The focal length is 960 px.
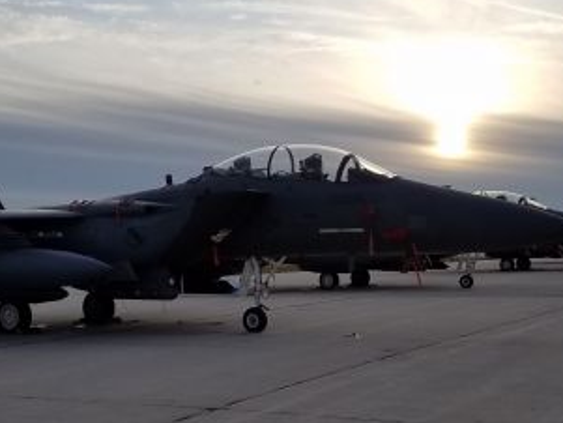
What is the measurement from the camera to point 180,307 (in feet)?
58.9

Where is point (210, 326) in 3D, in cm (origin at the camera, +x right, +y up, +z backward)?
(-102, -165, -1366)

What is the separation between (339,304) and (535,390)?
10.4 metres

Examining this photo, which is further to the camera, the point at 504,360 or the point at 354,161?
the point at 354,161

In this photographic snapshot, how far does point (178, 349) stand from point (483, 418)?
5.04 meters

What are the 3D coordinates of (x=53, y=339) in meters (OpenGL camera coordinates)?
(-2.97, -1.67, -12.30)

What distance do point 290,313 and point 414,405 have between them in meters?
8.91

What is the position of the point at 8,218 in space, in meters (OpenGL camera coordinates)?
(-3.73, -0.09, -12.96)

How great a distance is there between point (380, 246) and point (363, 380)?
160 inches

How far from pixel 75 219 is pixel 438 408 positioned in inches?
308

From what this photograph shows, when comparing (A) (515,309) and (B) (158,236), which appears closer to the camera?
(B) (158,236)

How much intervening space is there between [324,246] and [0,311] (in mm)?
4762

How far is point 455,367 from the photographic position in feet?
29.5

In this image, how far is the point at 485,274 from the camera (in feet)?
105

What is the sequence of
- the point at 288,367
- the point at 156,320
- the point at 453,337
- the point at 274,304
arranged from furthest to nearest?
the point at 274,304, the point at 156,320, the point at 453,337, the point at 288,367

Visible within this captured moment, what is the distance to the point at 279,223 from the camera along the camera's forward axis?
1244cm

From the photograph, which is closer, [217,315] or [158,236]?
[158,236]

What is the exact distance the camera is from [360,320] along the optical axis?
1415 cm

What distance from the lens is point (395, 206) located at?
12.0m

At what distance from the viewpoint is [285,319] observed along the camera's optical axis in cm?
1469

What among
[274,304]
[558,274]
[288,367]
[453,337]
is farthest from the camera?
[558,274]

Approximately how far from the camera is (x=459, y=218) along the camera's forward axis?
1186 centimetres

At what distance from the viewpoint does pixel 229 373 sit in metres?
8.64
